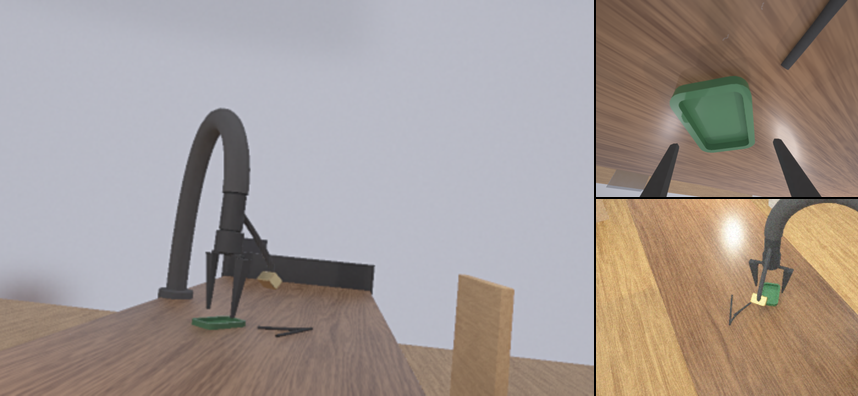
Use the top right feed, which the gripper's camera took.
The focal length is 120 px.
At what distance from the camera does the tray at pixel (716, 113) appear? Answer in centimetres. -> It's about 11.4 cm away.
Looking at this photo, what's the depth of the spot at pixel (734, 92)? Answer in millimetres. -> Looks like 98 mm.
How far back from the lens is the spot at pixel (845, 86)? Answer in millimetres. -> Its depth is about 102 mm.
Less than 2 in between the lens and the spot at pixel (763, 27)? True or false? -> False
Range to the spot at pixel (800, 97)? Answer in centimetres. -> It's roughly 10.8 cm from the lens.
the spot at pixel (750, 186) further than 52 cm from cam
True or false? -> False
